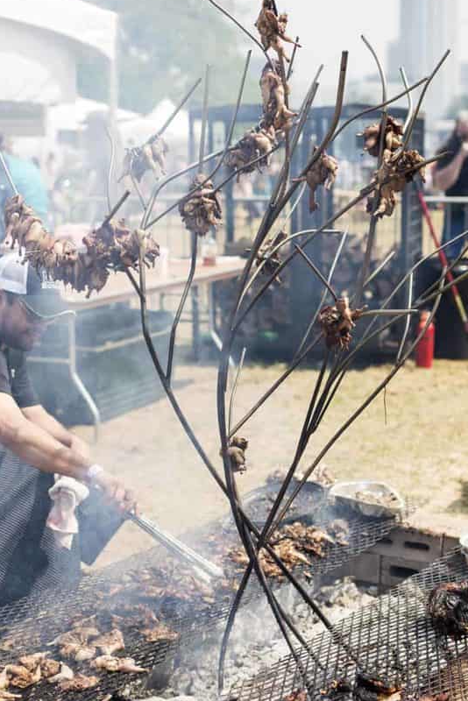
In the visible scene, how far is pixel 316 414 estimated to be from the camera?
104 inches

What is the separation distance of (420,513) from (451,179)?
6.88 m

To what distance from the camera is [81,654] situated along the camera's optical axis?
10.0ft

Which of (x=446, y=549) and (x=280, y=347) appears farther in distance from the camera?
(x=280, y=347)

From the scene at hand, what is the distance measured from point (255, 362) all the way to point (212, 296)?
2.59ft

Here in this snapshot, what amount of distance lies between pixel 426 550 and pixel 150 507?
2.13m

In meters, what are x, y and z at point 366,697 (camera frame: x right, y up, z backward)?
(0.36, -0.94, -2.71)

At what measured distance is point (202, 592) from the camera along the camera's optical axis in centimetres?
353

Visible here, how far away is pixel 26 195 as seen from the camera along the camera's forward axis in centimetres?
708

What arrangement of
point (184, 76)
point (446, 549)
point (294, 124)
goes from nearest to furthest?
point (294, 124)
point (446, 549)
point (184, 76)

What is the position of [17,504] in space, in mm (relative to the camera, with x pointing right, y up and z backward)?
(-845, -602, -3974)

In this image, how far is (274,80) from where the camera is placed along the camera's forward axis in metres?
2.33

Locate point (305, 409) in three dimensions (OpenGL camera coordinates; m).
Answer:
(0.58, -0.48, -8.26)

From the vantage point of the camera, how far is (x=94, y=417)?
24.3ft

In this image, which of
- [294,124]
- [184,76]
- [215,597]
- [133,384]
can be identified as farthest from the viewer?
[184,76]

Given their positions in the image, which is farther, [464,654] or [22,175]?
[22,175]

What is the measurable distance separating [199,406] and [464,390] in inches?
93.3

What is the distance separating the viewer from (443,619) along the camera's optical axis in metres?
3.22

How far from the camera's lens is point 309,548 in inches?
155

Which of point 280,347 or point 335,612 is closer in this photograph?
point 335,612

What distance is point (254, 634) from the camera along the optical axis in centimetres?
366

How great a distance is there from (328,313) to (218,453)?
4.64m

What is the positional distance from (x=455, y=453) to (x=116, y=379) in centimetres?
353
